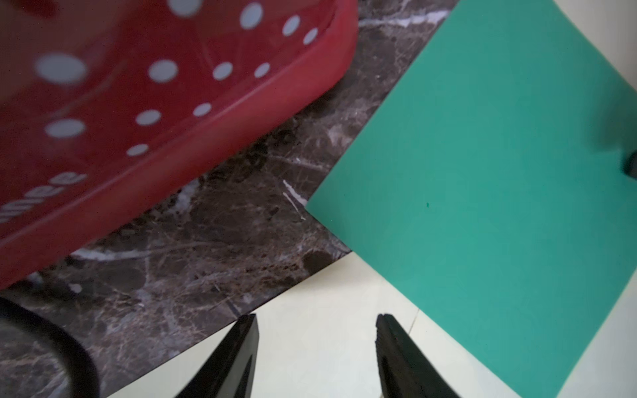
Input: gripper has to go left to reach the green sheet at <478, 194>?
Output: no
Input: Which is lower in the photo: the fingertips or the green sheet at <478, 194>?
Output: the fingertips
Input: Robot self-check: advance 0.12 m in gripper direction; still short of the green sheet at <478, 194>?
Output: no
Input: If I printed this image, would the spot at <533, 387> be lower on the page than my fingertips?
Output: yes
